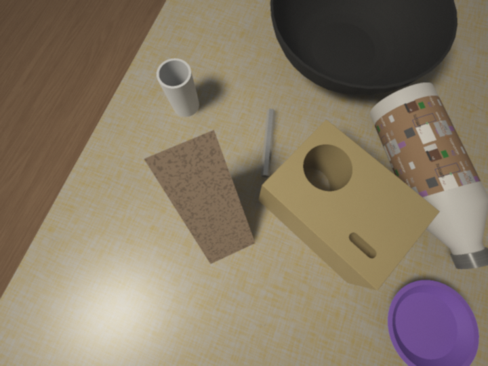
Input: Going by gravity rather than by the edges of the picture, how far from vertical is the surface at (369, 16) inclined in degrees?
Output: 56
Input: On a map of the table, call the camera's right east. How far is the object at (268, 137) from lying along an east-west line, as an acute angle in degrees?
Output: 84
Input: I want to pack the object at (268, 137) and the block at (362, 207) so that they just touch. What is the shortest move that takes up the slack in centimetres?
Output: 1
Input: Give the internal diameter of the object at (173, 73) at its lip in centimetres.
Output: 3
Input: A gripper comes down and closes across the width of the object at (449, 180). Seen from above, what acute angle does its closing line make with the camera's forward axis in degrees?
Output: 75
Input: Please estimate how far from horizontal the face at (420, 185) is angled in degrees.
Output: 61
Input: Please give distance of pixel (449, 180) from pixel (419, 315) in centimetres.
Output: 14
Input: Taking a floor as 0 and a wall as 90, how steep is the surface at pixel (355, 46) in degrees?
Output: 0
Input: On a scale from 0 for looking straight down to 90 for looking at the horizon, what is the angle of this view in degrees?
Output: 15
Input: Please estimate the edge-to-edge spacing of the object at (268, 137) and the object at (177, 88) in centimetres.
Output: 8
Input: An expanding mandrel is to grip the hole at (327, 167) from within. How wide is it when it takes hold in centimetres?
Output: 4
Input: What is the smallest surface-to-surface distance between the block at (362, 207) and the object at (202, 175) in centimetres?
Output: 2
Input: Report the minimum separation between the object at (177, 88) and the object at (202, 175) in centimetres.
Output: 9
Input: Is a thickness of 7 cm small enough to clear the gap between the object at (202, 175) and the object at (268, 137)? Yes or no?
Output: No
